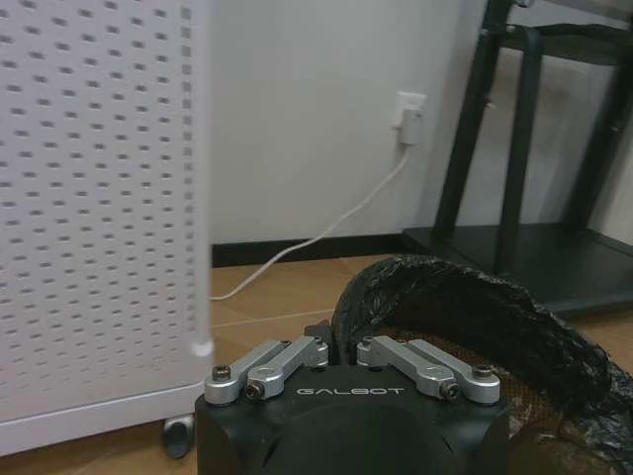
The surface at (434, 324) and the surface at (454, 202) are 747 mm apart.
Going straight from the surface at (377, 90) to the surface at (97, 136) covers 731 mm.
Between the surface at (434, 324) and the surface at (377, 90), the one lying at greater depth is the surface at (377, 90).
